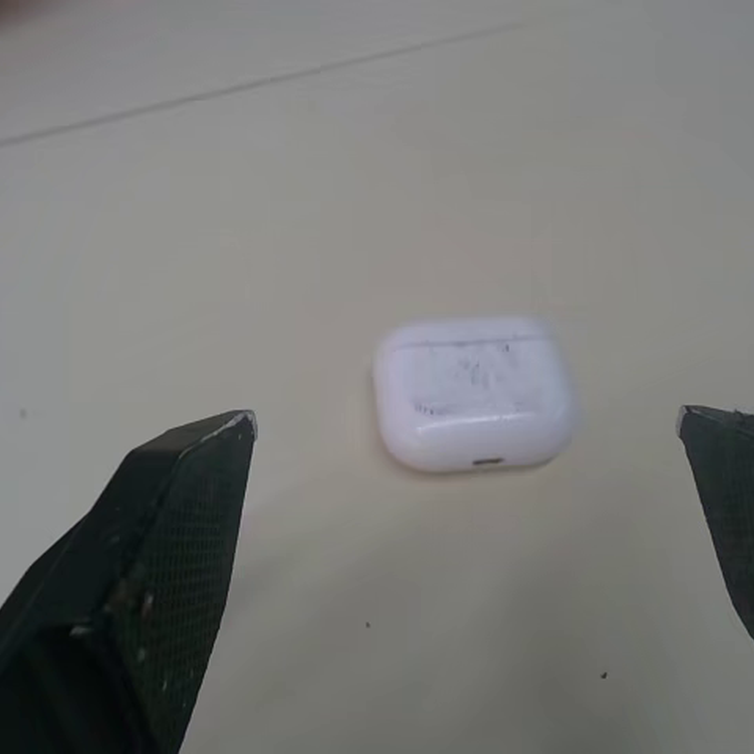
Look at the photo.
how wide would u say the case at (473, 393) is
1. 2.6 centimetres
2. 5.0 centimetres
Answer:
2.
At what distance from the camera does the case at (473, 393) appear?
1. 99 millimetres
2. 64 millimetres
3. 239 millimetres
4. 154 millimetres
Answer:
4.
